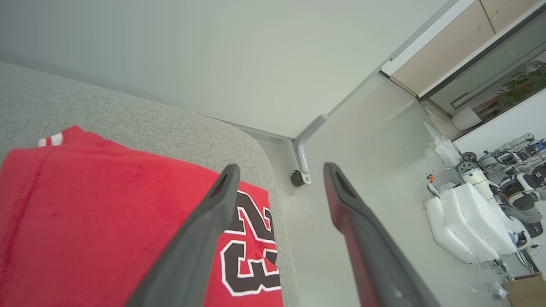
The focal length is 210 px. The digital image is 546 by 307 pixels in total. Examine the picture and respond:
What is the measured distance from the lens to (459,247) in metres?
1.295

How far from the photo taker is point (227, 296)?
0.536ft

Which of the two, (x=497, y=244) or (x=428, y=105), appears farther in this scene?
(x=428, y=105)

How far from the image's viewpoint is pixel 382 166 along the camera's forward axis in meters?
1.544

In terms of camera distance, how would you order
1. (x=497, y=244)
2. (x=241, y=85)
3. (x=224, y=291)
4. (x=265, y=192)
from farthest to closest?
(x=497, y=244), (x=241, y=85), (x=265, y=192), (x=224, y=291)

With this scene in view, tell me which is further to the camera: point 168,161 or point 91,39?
point 91,39

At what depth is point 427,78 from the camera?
10.443 feet

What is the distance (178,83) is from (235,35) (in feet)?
0.664

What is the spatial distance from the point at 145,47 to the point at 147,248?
1.596ft

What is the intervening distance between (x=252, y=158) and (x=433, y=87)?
13.454ft

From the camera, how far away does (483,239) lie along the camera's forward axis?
123.1 centimetres

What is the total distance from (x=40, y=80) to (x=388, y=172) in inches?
69.19

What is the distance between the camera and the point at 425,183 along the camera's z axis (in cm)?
180.1

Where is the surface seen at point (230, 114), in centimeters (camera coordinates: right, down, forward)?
(-13.7, -12.3, 69.1)

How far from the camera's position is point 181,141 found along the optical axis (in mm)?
240

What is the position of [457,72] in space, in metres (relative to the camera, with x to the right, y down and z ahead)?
(2.763, -1.195, 3.036)

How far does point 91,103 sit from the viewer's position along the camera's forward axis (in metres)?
0.204

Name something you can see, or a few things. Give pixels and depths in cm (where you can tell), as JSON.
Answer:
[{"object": "caster wheel", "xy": [297, 178]}, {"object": "garment", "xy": [107, 213], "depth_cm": 14.2}]
